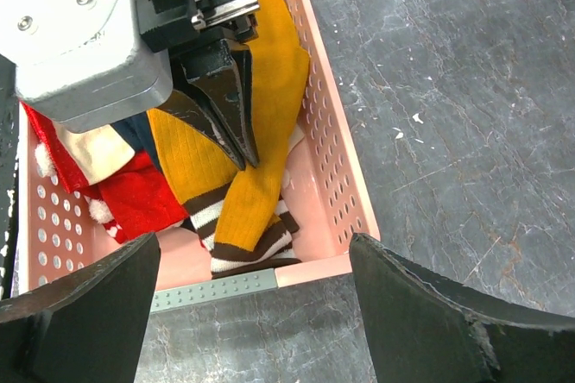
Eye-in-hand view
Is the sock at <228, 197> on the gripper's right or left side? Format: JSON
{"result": "left"}

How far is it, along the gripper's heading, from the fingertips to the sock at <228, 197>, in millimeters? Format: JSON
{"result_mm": 92}

